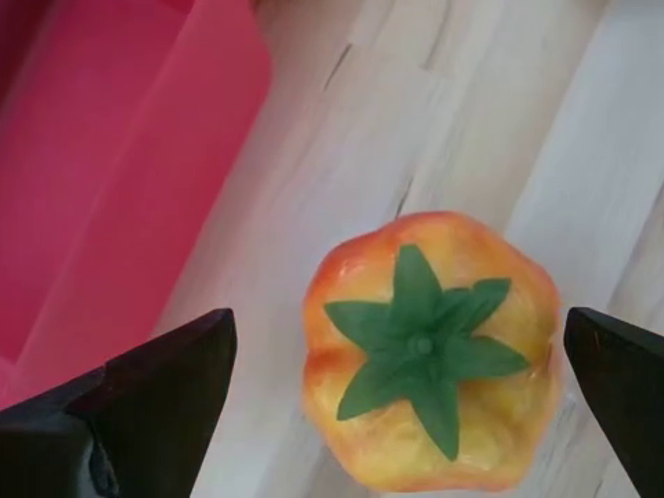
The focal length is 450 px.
### Pixel x=233, y=159 — depth? [inches]
about 7.3 in

### Give the depth of the orange-yellow tomato seen at x=428, y=352 relative to the camera. [inches]
about 4.1 in

### What is the depth separation between pixel x=545, y=455 and pixel x=390, y=83, the farther of the two? [inches]
about 1.0 in

### the camera and pixel x=523, y=148 less than 4 in apart?
no

